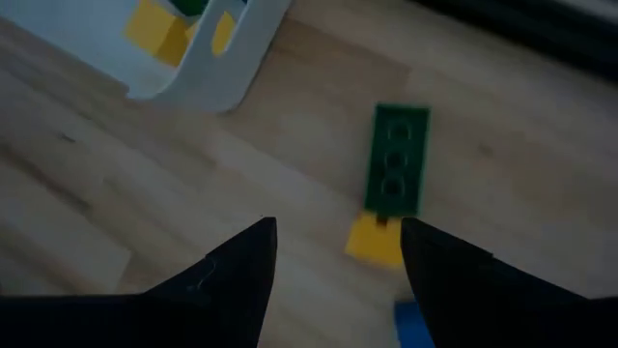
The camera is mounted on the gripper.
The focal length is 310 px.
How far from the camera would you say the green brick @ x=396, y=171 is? About 18.1 cm
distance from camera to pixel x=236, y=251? About 7.8 cm
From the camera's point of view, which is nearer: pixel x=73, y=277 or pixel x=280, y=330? Pixel x=280, y=330
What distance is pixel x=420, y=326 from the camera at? About 17.1 cm
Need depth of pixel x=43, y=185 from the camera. About 26.5 cm
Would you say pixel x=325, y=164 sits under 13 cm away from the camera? Nope
